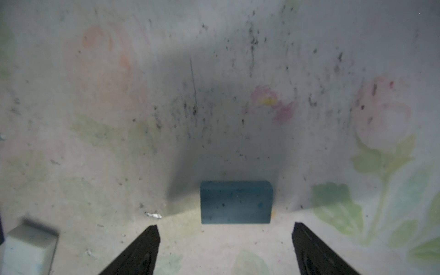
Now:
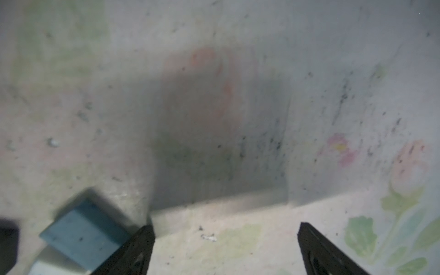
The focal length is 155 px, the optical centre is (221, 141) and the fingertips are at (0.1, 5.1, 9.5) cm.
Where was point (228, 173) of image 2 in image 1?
[151, 146]
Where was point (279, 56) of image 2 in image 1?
[165, 16]
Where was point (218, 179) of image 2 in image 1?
[143, 154]
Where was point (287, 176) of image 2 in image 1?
[215, 143]
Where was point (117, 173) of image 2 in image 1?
[54, 157]
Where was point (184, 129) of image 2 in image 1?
[97, 108]
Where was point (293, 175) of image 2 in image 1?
[222, 141]
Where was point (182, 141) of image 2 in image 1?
[98, 120]
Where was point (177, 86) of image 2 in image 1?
[79, 69]
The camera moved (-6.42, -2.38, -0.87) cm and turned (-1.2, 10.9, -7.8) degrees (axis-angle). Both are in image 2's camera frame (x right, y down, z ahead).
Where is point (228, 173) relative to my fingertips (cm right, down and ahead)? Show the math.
In image 1: (151, 146)
Lens distortion: small
With the camera's turn undone = (151, 146) rotated by (1.2, -10.9, 7.8) degrees = (112, 130)
Shift in x = 112 - 228 = -116 px
Pixels from centre = 112 - 221 = -109 px
Depth = (focal length × move right - pixels from centre × move ahead) / shift = (155 × (-6.42) - (-109) × (-0.87)) / (-116) = (-995.1 - 94.83) / (-116) = -1089.93 / (-116) = 9.4 cm
Right of the camera = (x - centre x) × depth / focal length = (228 - 221) × 9.4 / 155 = 0.4 cm
Down from the camera = (y - centre y) × depth / focal length = (173 - 141) × 9.4 / 155 = 1.9 cm
Offset = (right, down, depth) - fingertips = (0.4, 1.9, 9.4) - (0.1, 5.1, 9.5) = (0.3, -3.2, -0.1) cm
If I closed now, would that point be between the fingertips? no
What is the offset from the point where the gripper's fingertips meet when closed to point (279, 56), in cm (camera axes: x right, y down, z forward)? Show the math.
In image 1: (165, 16)
Lens distortion: small
With the camera's turn undone = (165, 16) rotated by (1.2, -10.9, 7.8) degrees = (148, -10)
Shift in x = 148 - 279 = -131 px
Pixels from centre = 148 - 221 = -73 px
Depth = (focal length × move right - pixels from centre × move ahead) / shift = (155 × (-6.42) - (-73) × (-0.87)) / (-131) = (-995.1 - 63.51) / (-131) = -1058.61 / (-131) = 8.1 cm
Right of the camera ≈ 3.1 cm
Down from the camera ≈ -4.2 cm
Offset = (right, down, depth) - fingertips = (3.1, -4.2, 8.1) - (0.1, 5.1, 9.5) = (3.0, -9.3, -1.4) cm
If I closed now, would that point be between the fingertips? no
